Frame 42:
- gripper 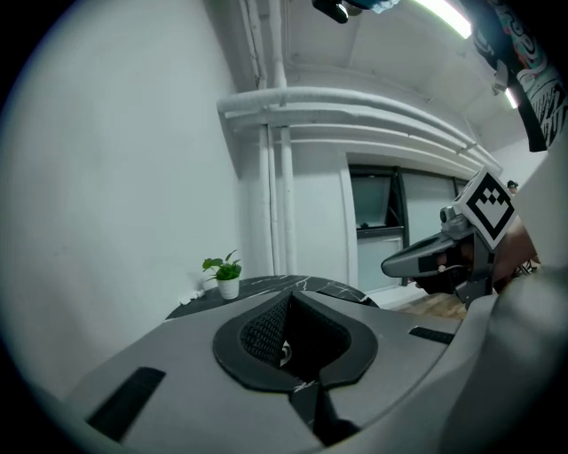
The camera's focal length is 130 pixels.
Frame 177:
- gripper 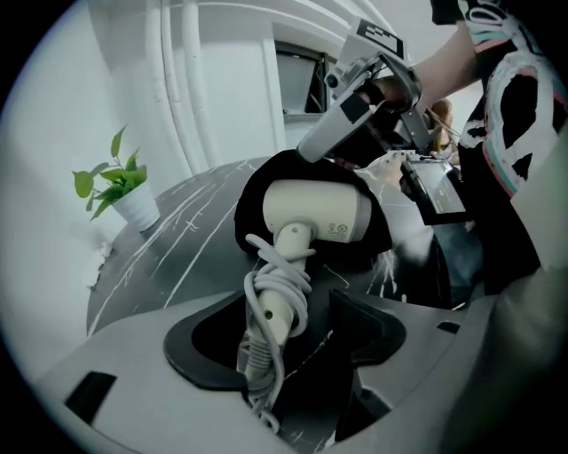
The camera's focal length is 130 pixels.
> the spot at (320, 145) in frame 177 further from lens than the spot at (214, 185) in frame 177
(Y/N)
N.
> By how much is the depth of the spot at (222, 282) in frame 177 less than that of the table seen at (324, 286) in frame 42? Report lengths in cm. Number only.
48.6
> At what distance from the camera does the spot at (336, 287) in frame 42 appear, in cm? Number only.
59.7
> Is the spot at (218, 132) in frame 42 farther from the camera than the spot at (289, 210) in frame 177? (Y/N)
Y.
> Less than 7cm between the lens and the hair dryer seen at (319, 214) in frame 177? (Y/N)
N.
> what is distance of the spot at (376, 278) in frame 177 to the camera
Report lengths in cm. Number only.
12.6
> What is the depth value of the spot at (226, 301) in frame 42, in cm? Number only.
52.2
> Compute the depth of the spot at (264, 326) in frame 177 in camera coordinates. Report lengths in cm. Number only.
6.7
